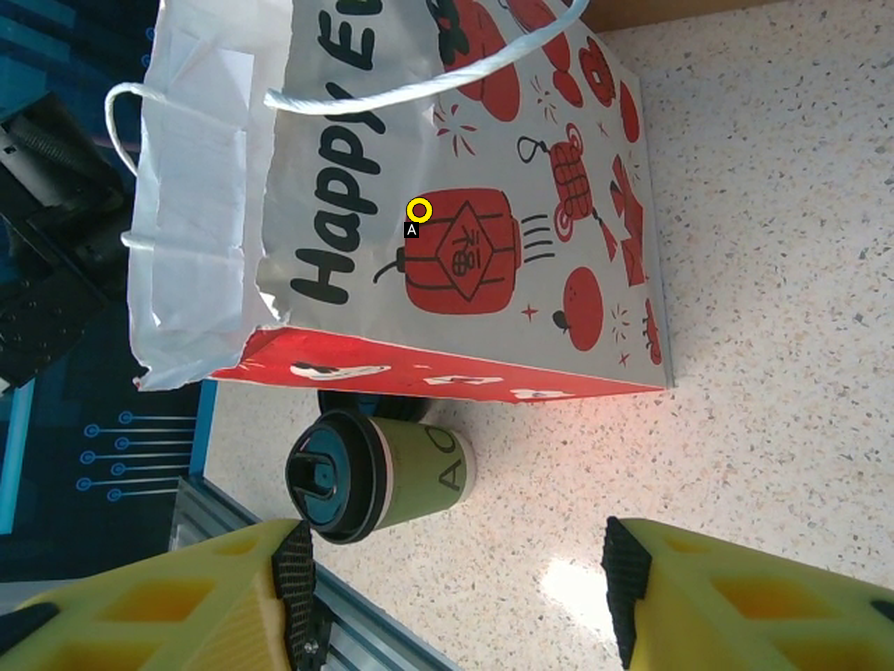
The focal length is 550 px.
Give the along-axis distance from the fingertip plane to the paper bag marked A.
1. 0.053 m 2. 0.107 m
2. 0.107 m
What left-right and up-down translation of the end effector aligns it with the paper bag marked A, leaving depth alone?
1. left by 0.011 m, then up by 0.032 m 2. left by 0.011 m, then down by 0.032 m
1. left by 0.011 m, then up by 0.032 m
